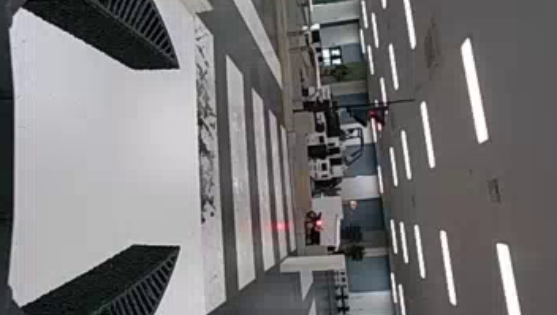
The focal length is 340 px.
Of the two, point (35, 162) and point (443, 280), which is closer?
point (35, 162)

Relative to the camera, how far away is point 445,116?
16.992 feet

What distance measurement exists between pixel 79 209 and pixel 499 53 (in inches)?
154.68

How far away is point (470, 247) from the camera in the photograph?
4.638 m

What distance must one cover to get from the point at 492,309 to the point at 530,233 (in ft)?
5.254

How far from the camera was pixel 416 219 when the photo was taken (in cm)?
809.4

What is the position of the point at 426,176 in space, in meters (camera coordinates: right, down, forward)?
(2.985, 0.382, 6.739)

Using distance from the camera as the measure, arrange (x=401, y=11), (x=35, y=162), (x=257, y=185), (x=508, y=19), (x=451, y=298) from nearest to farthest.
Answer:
(x=35, y=162) < (x=508, y=19) < (x=257, y=185) < (x=451, y=298) < (x=401, y=11)

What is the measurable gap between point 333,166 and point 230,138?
689.0 cm

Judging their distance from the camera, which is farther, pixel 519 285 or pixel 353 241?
pixel 353 241

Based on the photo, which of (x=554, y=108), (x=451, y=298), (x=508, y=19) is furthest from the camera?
(x=451, y=298)

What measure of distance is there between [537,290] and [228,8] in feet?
13.516

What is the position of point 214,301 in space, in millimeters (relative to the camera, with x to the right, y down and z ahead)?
(-459, 1042, 2520)

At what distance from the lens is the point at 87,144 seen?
0.402 metres

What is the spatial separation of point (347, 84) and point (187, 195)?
1144.7 centimetres

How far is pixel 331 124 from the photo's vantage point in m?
10.174

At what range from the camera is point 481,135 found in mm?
3818

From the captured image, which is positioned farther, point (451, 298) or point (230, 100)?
point (451, 298)

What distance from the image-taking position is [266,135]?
487.2cm

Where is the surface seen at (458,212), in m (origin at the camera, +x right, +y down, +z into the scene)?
(2.739, 0.845, 5.056)

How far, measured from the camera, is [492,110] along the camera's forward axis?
3.542 meters

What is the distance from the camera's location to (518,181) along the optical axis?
124.36 inches

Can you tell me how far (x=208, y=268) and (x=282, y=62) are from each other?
5226mm
